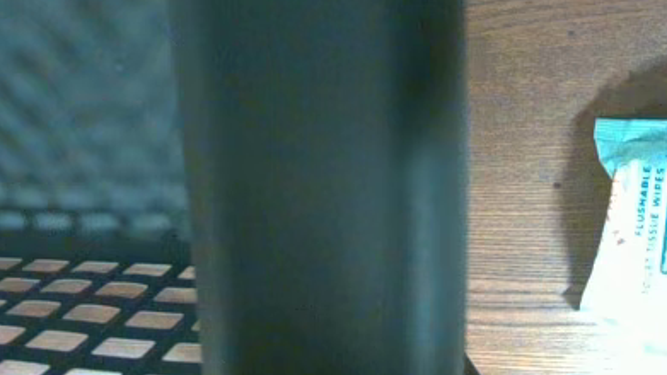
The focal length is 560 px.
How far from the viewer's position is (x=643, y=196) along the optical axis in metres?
0.246

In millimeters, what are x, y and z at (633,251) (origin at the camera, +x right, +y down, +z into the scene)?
(142, 30, 253)

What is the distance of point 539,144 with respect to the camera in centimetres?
29.0

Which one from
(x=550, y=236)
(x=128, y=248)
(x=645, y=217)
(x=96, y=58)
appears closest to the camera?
(x=645, y=217)

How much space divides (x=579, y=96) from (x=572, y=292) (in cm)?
10.9

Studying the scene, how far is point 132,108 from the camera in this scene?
0.334 m

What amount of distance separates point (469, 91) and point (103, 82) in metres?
0.215

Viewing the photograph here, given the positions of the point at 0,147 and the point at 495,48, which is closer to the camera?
the point at 495,48

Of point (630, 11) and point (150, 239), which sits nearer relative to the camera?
point (630, 11)

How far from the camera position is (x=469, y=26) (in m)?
0.288

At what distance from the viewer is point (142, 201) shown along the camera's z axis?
347mm

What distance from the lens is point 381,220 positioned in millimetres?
59

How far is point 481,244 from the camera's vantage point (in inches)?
12.33

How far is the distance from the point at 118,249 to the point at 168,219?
0.140ft

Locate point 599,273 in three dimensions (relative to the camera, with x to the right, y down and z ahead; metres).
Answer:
(0.131, 0.042, 0.266)

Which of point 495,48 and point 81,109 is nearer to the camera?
point 495,48

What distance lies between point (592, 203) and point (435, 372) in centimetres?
25.9

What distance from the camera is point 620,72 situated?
0.270 meters

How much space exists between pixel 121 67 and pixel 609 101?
273mm

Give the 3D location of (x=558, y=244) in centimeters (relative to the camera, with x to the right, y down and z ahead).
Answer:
(12.5, 3.2, 29.9)

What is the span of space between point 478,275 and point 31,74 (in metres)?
0.297

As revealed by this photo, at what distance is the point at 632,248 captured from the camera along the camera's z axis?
25.3 cm

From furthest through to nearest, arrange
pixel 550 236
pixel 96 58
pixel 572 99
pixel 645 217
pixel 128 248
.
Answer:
pixel 128 248 → pixel 96 58 → pixel 550 236 → pixel 572 99 → pixel 645 217
